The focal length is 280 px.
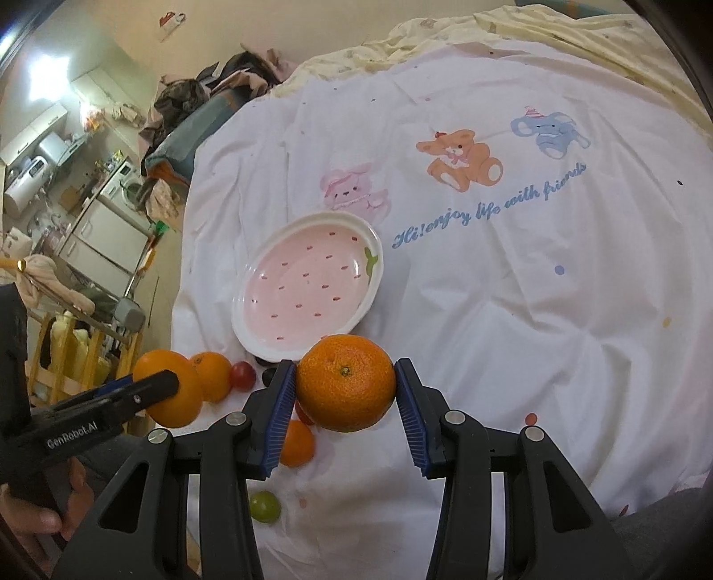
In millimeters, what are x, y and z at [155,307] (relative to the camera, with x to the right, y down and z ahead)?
(-1309, 70, 1559)

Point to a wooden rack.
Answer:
(67, 338)

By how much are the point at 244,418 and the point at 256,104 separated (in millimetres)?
866

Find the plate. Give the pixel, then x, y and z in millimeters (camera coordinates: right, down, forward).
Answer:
(250, 330), at (-113, 39, 309)

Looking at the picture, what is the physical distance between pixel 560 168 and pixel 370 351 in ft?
1.068

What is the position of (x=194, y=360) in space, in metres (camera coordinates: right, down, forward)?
(-0.174, 0.073, 0.276)

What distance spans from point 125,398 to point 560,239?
372 millimetres

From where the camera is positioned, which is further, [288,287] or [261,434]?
[288,287]

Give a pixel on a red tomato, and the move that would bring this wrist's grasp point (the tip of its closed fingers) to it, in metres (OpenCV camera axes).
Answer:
(243, 374), offset (-0.115, 0.050, 0.152)

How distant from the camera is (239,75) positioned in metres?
0.689

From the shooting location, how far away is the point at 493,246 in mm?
242

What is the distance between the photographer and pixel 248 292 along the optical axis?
346mm

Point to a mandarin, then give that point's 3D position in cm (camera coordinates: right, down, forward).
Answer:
[345,381], at (0.0, 3.2, 10.2)

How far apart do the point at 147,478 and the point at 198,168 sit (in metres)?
0.644

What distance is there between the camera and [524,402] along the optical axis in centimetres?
16.6

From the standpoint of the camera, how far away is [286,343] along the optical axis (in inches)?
11.49

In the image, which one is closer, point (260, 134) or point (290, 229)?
point (290, 229)

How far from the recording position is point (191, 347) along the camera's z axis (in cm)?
34.0

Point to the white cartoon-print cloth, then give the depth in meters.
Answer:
(534,290), 0.203 meters

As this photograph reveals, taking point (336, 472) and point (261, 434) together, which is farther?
point (336, 472)

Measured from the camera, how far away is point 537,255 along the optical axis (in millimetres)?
214

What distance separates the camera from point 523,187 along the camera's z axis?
250 mm
